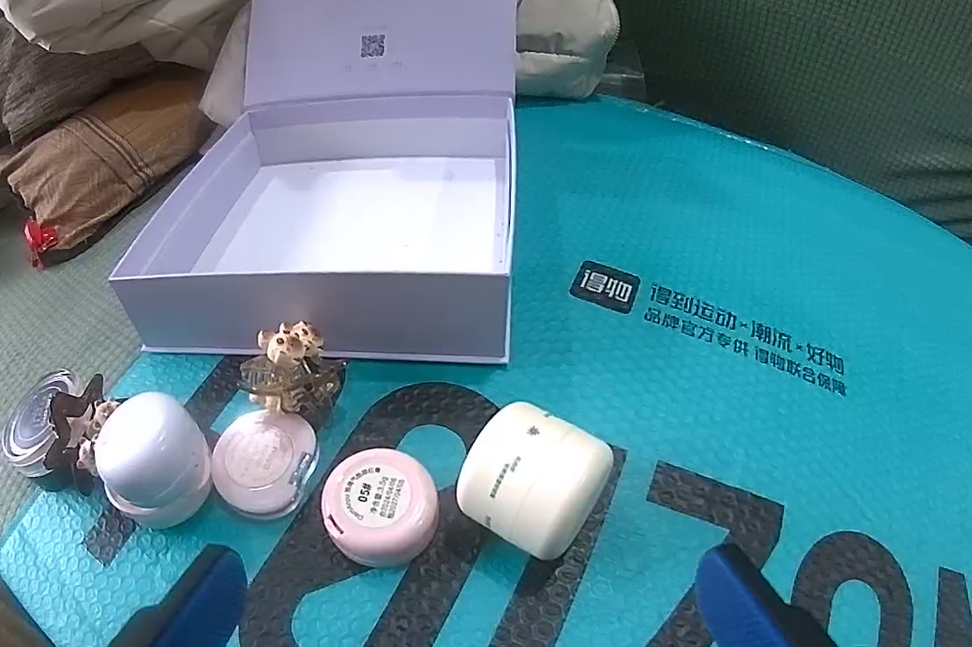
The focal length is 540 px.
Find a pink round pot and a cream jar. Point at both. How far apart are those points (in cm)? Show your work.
Pink round pot: pixel (379, 503), depth: about 21.4 cm
Cream jar: pixel (534, 475), depth: about 18.9 cm
Offset in the image plane: about 6.1 cm
Depth offset = 21.4 - 18.9 = 2.5 cm
Total distance = sqrt(offset in the image plane^2 + depth offset^2) = sqrt(6.1^2 + 2.5^2) = 6.6 cm
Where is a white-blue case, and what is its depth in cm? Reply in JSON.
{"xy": [152, 459], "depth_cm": 18.6}
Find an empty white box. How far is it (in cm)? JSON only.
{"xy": [308, 302], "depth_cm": 25.3}
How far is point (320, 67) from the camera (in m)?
0.362
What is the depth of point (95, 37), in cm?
31.2
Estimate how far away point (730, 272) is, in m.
0.327
